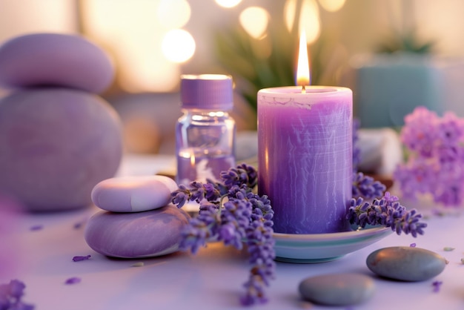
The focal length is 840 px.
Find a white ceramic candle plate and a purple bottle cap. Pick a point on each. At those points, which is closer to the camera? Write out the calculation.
White ceramic candle plate: pixel (325, 244), depth ≈ 48.3 cm
Purple bottle cap: pixel (207, 92), depth ≈ 58.7 cm
Comparison: 48.3 < 58.7
Answer: white ceramic candle plate
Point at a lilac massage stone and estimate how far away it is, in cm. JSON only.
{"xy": [136, 232], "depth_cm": 51.6}
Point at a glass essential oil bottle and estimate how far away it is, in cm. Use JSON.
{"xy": [204, 128], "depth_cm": 63.2}
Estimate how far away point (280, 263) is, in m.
0.513
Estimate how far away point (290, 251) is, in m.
0.492
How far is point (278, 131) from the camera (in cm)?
51.1
